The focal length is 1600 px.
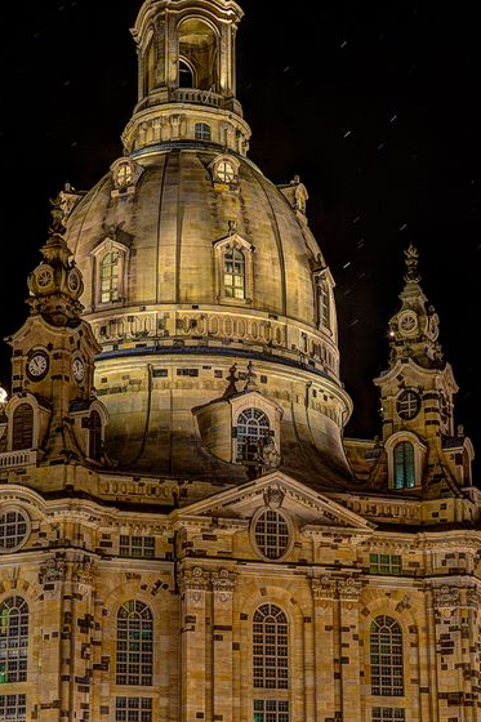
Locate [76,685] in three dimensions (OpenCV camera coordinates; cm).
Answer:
(-738, 1463, 7178)

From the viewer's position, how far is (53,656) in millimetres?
71703

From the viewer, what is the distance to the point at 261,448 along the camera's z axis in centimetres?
7914

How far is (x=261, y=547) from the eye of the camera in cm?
7686

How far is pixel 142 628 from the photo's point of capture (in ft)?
247

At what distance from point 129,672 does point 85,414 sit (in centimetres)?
1278

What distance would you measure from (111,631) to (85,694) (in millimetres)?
3322

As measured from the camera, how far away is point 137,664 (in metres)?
74.7

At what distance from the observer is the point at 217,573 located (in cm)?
7506

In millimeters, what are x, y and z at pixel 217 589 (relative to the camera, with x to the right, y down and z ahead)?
(-1091, 10768, 74994)

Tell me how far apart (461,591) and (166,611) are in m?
15.1

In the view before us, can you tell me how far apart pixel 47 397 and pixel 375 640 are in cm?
2022

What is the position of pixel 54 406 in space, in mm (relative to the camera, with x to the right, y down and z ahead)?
(-9095, 2257, 78067)

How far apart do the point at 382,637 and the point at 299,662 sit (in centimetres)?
538

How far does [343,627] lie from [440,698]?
6.41 metres

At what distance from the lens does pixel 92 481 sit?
76.2 metres

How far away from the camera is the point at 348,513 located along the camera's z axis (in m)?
78.0

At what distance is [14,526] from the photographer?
7500cm
